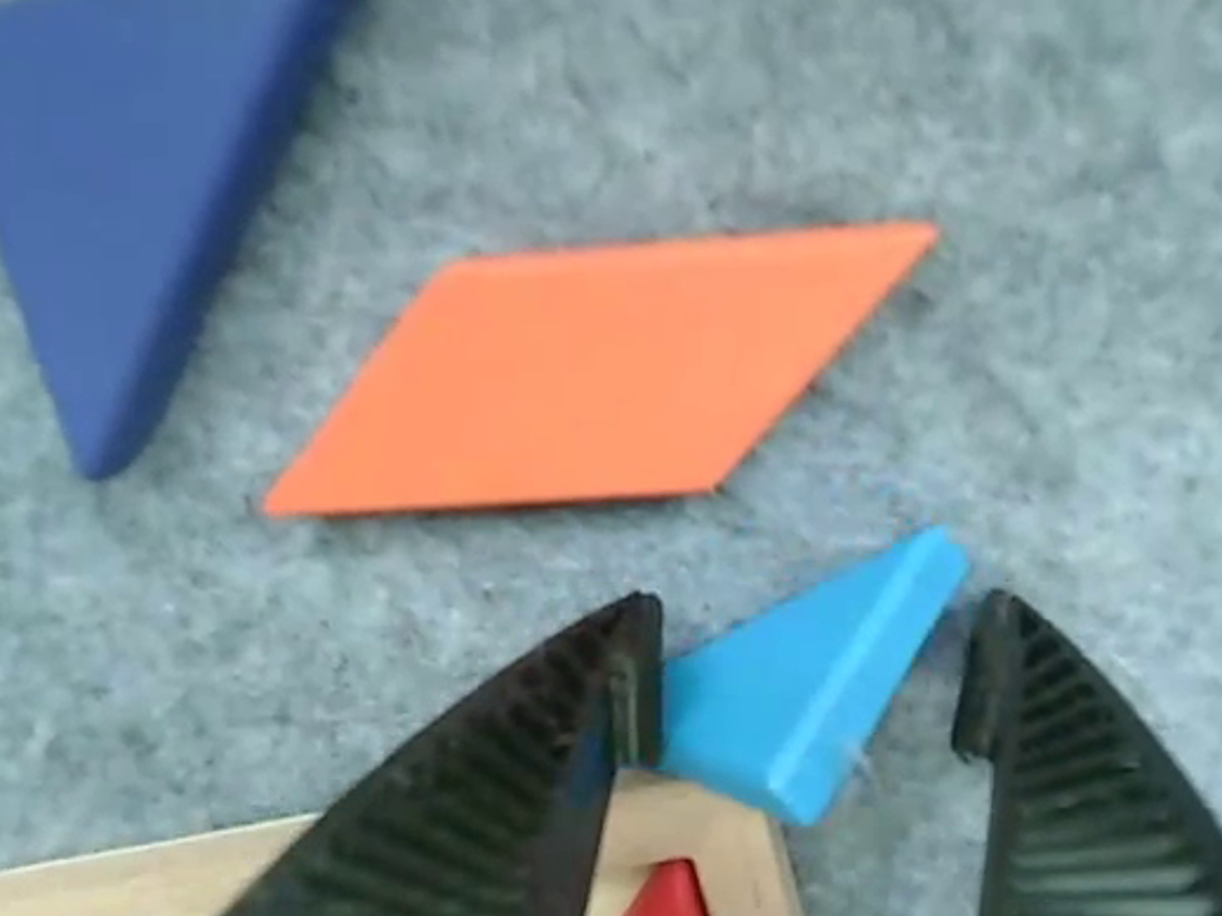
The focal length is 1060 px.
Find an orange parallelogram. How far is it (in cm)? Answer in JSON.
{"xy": [545, 377], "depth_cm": 10.7}
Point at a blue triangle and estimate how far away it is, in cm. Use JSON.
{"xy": [125, 100], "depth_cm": 10.1}
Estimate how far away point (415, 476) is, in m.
0.110
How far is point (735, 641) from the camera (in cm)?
11.9
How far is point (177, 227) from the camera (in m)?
0.104
